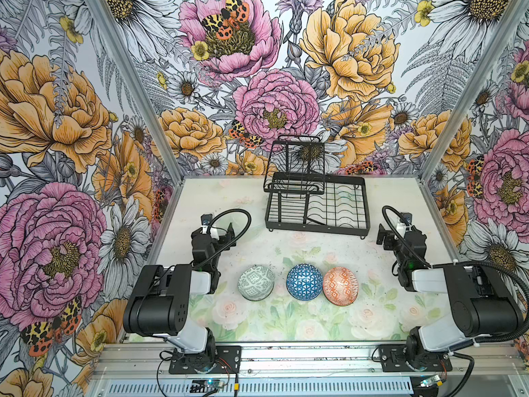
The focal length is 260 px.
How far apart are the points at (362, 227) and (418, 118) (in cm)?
49.9
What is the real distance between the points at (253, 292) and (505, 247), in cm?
81.5
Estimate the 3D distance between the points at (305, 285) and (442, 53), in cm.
89.9
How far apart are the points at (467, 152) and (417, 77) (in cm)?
34.2
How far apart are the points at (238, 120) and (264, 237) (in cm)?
48.4
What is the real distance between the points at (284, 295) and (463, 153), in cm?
87.4
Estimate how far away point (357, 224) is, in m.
1.040
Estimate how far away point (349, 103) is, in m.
1.001
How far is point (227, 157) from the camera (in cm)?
119.3
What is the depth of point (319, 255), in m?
0.975
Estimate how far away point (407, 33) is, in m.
0.817
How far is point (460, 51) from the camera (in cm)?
86.0
